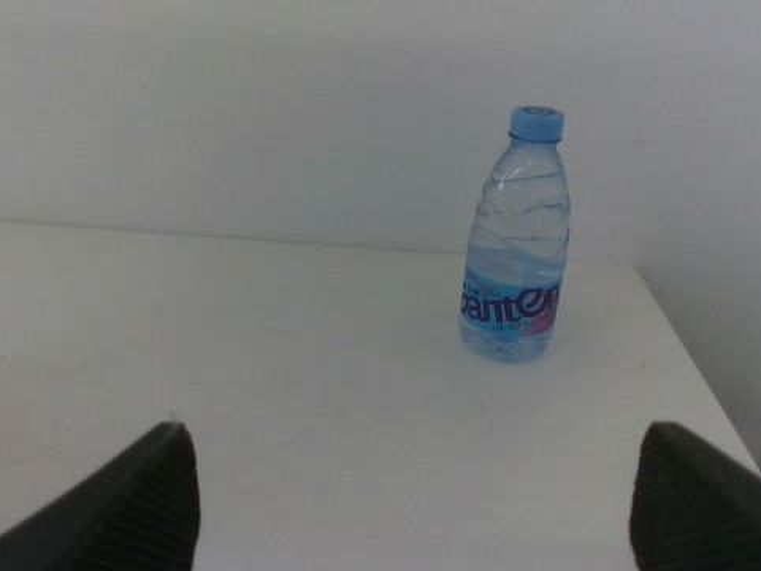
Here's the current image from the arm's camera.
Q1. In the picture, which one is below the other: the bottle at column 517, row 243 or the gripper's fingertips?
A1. The gripper's fingertips

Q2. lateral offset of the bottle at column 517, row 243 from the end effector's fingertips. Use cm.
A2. Right 7.9 centimetres

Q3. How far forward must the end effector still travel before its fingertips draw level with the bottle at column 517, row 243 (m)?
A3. 0.328 metres

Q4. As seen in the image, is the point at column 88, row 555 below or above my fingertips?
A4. Below

